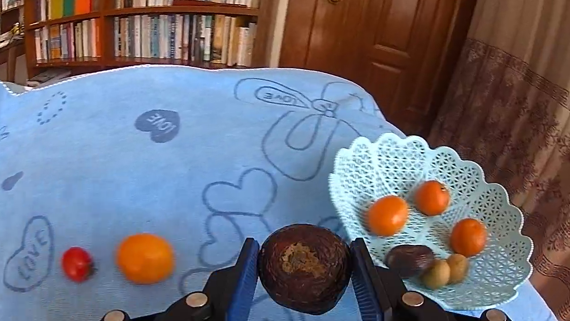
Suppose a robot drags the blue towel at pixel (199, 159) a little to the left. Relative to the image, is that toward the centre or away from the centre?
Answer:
away from the centre
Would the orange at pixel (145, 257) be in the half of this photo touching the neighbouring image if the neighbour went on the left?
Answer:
yes
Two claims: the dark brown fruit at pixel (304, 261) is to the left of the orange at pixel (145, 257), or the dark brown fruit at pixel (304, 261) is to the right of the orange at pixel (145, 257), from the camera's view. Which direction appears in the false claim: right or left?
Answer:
left
